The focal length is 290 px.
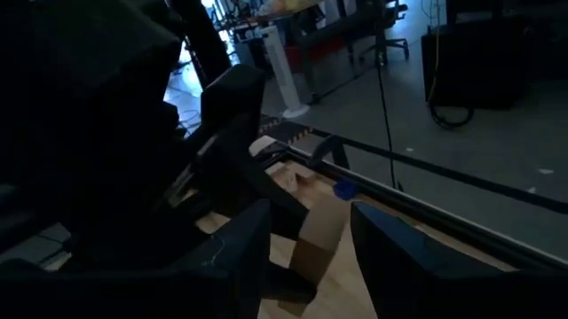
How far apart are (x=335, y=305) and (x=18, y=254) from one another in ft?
2.826

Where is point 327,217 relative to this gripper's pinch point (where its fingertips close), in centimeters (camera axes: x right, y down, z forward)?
(0.6, 0.4, 0.6)

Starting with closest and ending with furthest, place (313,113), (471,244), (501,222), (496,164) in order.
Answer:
(471,244) < (501,222) < (496,164) < (313,113)

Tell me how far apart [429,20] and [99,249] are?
3.967m

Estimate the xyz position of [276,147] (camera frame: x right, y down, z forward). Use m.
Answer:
(-0.026, -0.034, 0.731)

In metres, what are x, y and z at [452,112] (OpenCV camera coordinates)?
(1.210, -0.360, 2.098)

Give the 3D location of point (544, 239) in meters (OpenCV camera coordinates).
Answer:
(1.058, 0.323, 1.174)

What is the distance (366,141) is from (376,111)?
0.499 meters

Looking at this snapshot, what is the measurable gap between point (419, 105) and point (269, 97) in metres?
1.819

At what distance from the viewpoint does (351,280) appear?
1.281 feet

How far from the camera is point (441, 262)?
6.1 cm

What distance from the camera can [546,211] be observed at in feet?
4.184

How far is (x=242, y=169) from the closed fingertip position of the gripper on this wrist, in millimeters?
49

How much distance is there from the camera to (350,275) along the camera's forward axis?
15.64 inches

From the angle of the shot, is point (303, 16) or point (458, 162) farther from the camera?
point (303, 16)

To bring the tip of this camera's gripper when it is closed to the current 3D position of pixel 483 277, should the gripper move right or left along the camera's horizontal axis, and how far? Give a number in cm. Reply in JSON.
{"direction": "right", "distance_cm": 2.1}

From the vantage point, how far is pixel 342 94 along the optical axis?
316.0 cm

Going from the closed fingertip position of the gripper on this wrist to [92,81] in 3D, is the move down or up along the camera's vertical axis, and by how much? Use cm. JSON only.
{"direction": "up", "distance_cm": 4.4}

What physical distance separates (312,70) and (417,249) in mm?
3139

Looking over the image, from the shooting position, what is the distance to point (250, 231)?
0.254 ft

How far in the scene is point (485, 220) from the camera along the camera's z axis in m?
1.322

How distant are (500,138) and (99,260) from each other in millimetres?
2170

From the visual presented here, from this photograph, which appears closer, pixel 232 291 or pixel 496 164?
pixel 232 291

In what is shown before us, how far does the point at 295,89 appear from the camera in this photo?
3.175 m

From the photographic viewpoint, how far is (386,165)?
6.165ft

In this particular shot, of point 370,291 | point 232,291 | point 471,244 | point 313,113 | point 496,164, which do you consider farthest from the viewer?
point 313,113
